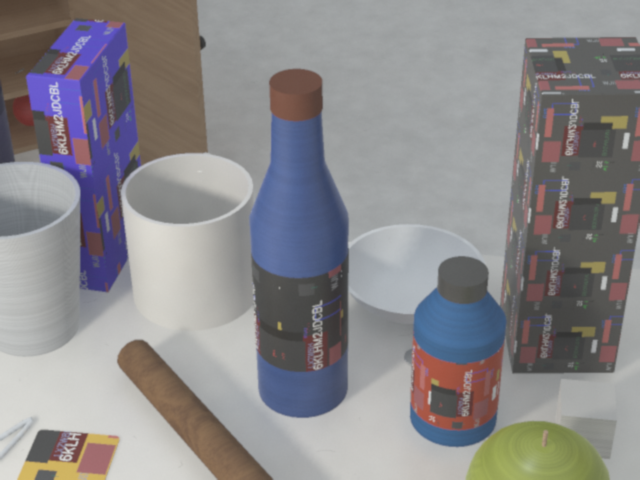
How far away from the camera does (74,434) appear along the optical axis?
0.812 meters

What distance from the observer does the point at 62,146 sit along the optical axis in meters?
0.860

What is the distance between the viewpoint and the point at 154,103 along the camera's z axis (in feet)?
8.216

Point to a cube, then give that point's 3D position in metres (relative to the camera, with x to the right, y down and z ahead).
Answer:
[589, 412], at (0.165, 0.106, 0.777)

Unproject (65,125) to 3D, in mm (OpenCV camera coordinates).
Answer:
(-170, -77, 849)

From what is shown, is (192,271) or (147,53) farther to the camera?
(147,53)

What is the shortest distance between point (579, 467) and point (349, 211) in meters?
1.832

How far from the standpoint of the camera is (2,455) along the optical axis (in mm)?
795

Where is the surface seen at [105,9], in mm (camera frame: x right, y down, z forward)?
(-420, -451, 2486)

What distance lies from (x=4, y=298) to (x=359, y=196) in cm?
174.5

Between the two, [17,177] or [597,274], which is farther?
[17,177]

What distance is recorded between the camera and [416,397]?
79.7 centimetres

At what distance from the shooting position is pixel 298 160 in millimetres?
724

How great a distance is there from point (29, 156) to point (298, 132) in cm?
206.6

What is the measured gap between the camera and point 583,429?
0.779m

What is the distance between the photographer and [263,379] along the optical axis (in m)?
0.822

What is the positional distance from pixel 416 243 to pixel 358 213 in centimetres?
156.1

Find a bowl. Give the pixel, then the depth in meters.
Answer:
(400,267), 0.942 meters

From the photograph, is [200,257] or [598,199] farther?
[200,257]
